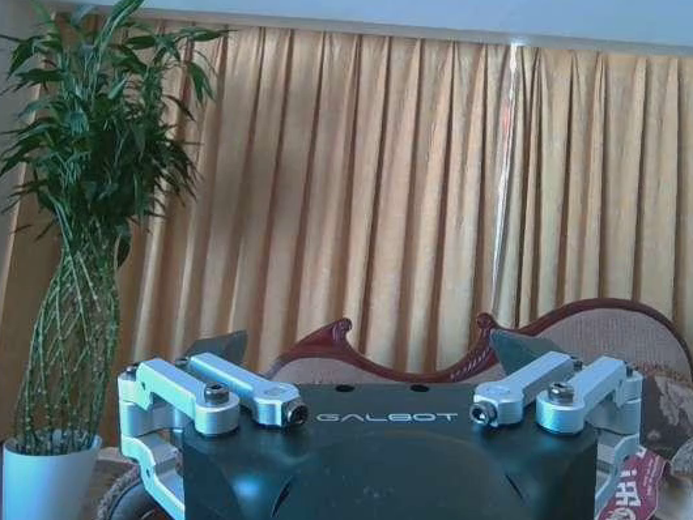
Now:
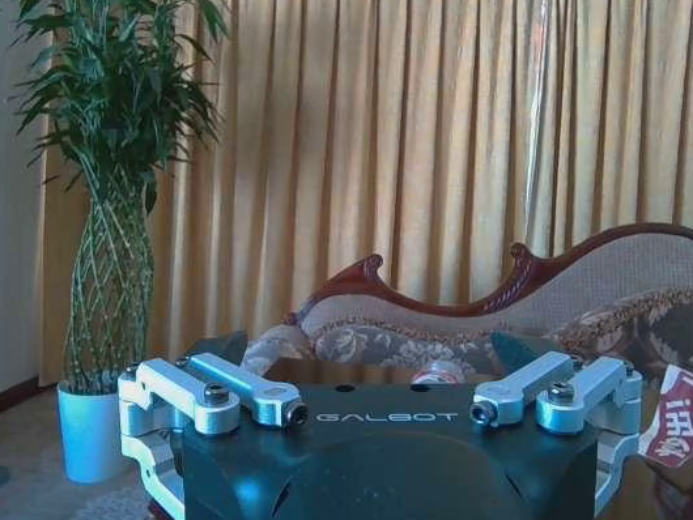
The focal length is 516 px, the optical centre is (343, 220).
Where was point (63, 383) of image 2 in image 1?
[10, 441]
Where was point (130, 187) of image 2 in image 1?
[103, 239]
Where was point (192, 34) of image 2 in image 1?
[179, 95]
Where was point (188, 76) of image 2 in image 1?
[172, 135]
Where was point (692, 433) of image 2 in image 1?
[638, 502]
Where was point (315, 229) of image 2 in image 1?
[286, 290]
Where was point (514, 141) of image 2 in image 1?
[483, 214]
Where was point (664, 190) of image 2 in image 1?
[624, 267]
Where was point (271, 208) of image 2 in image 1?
[243, 267]
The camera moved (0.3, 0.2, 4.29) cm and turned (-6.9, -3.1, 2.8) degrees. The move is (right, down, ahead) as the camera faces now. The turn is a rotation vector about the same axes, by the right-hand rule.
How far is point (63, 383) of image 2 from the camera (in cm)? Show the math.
In image 1: (10, 441)
Lens distortion: small
Without the rotation = (10, 441) rotated by (6.9, 3.1, -2.8) degrees = (70, 379)
Shift in x = 70 - 63 = 7 px, too small to triangulate
Depth by eye ≈ 195.3 cm
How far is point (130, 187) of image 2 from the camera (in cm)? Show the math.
In image 1: (103, 239)
Lens distortion: small
Without the rotation = (103, 239) rotated by (6.9, 3.1, -2.8) degrees = (136, 188)
Shift in x = 136 - 130 = 6 px, too small to triangulate
Depth by eye ≈ 199.4 cm
